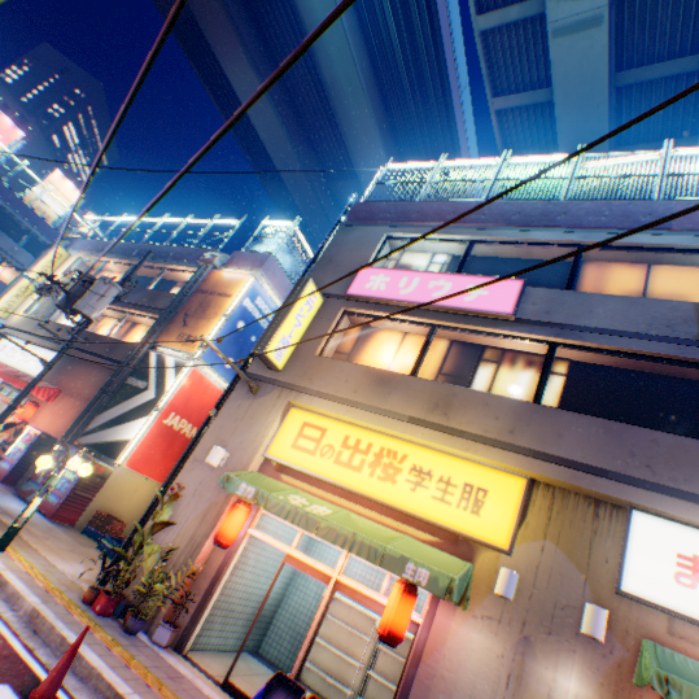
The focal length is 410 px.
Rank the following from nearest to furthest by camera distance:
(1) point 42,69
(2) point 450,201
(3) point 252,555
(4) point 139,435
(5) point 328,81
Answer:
(3) point 252,555
(2) point 450,201
(4) point 139,435
(5) point 328,81
(1) point 42,69

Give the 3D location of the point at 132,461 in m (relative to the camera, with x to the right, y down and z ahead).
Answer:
(-7.72, 4.02, 15.25)

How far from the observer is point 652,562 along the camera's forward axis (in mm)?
5936

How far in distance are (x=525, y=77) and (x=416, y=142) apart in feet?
25.8

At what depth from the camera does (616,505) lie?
6.67 m

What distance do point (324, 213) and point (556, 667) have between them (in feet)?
104

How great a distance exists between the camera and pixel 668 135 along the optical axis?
727 inches

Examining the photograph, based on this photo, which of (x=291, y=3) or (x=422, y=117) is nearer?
(x=291, y=3)

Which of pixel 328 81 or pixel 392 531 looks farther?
pixel 328 81

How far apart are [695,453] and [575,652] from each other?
369 cm

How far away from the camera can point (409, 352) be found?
1058 cm

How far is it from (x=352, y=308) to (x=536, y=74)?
53.9 ft

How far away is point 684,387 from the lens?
7691mm

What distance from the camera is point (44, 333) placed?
2252 cm

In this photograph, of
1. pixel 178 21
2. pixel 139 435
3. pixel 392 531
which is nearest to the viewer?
pixel 392 531

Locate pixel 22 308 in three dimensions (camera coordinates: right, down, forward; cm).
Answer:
(-1888, -237, 2531)

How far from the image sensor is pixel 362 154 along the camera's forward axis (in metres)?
26.9

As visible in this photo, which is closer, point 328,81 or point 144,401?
point 144,401

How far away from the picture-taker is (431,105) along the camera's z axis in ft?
79.1

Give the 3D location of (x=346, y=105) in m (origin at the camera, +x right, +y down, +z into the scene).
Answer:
(-0.07, -14.14, 24.57)

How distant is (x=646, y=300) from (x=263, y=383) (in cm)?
899

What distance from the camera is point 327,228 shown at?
3447cm

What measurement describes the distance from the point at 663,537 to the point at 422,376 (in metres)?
5.47
